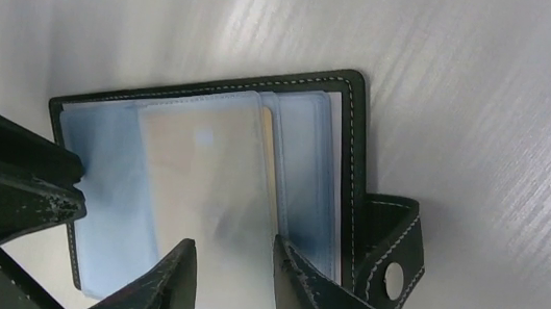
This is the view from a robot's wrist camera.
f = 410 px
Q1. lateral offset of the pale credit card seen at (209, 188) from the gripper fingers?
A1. 1cm left, approximately.

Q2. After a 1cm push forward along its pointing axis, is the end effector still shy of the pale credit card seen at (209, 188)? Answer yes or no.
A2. yes

